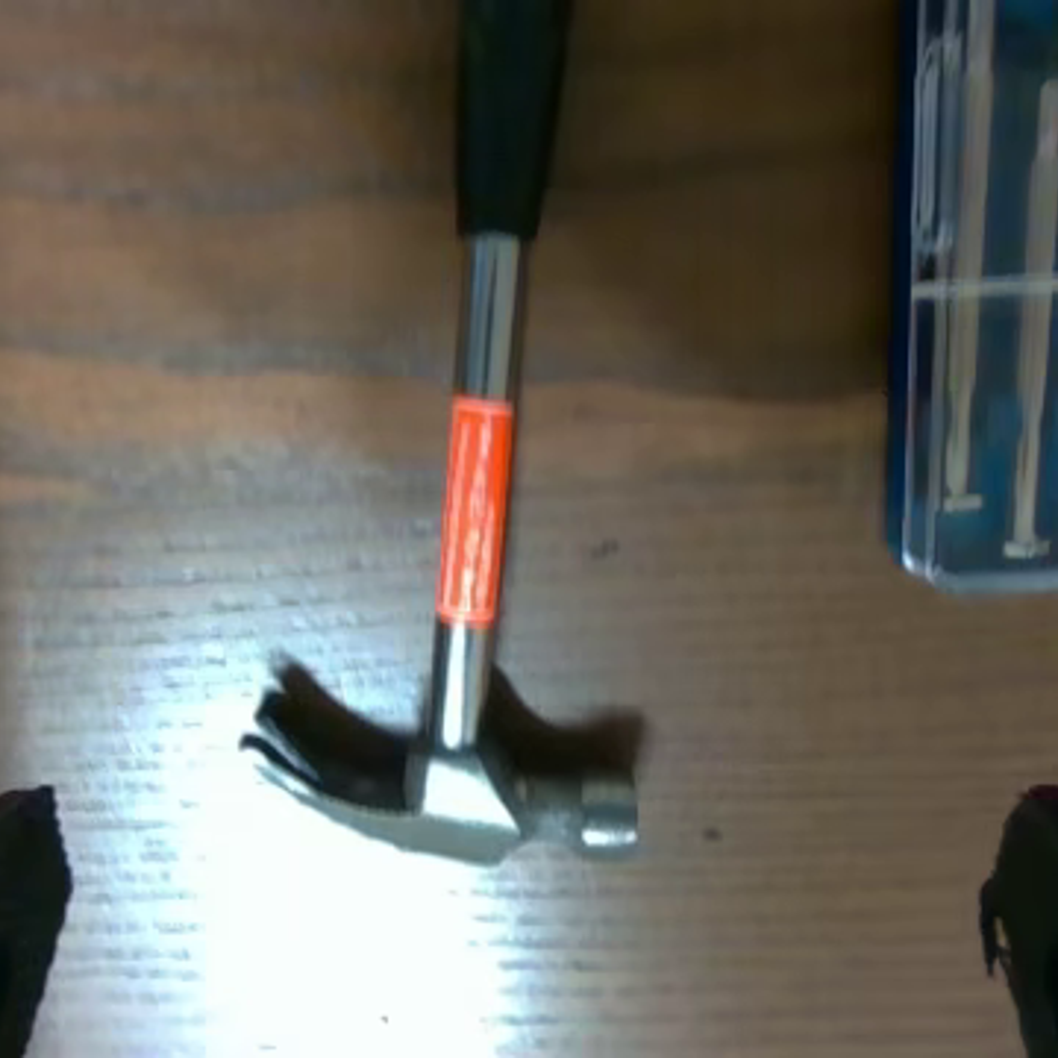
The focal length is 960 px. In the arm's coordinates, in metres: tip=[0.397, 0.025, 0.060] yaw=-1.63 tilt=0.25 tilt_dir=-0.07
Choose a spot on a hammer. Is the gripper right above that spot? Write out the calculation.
Hammer: at (433, 792)
Going straight down, the gripper lands at: (479, 676)
Gap right in the picture: about -0.008 m
Gap up in the picture: about -0.019 m
Picture right, in the arm's axes = (cos(yaw), sin(yaw)) = (cos(-1.63), sin(-1.63)) = (-0.059, -0.998)
Picture up, in the arm's axes = (-sin(yaw), cos(yaw)) = (0.998, -0.059)
Move = gap right * picture right + gap up * picture up = -0.008 * (-0.059, -0.998) + (-0.019) * (0.998, -0.059) = (-0.018, 0.009) m
Goal = tip + move = (0.397, 0.025) + (-0.018, 0.009) = (0.379, 0.034) m
Length of the move = sqrt((-0.018)^2 + 0.009^2) = 0.02012 m
Lined up (within 0.02 m)? 0.02012 >= 0.02, so no
